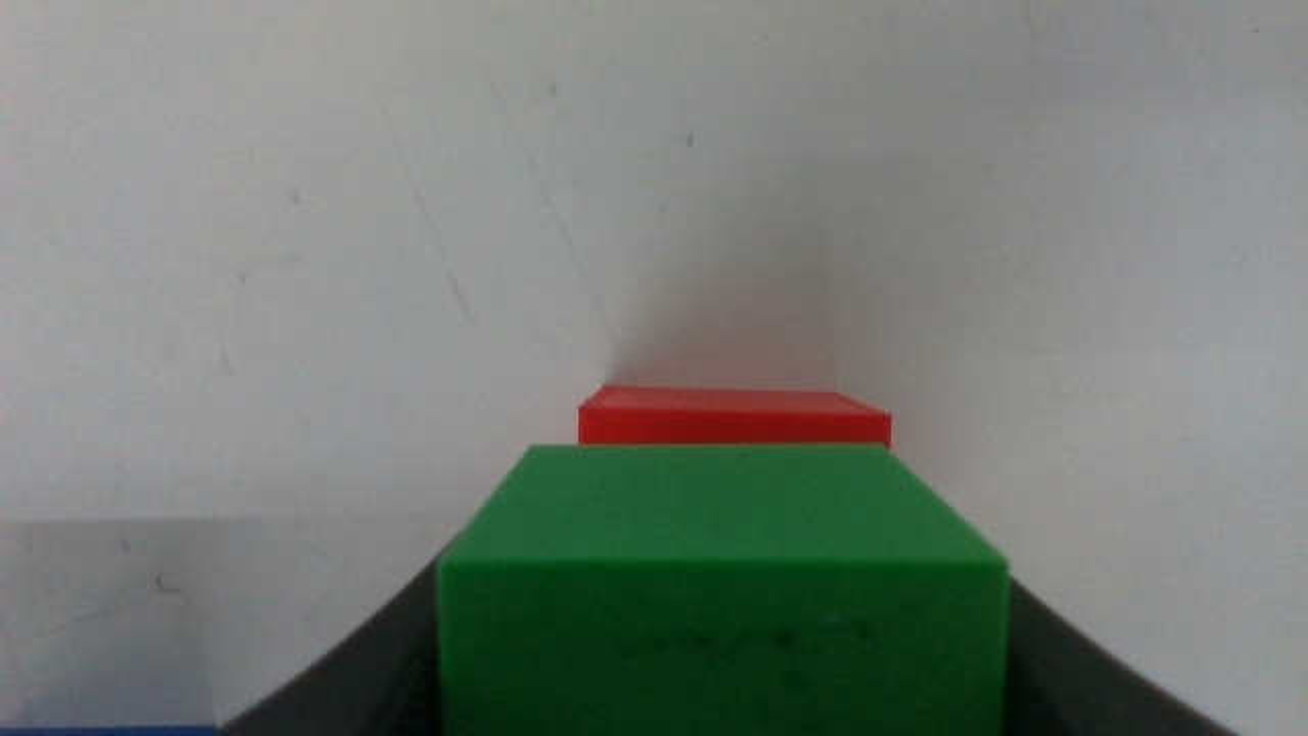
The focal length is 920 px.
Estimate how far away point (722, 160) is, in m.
0.19
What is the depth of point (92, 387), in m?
0.20
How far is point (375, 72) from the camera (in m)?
0.19
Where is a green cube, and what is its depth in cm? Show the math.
Location: (726, 595)
Edges: (438, 590), (1008, 590)
Size in the image = 1008 − 438 = 570 px
True size ≈ 5.8 cm
Distance = focal length × true size ÷ size in the image = 920 × 5.8 ÷ 570 = 9.4 cm
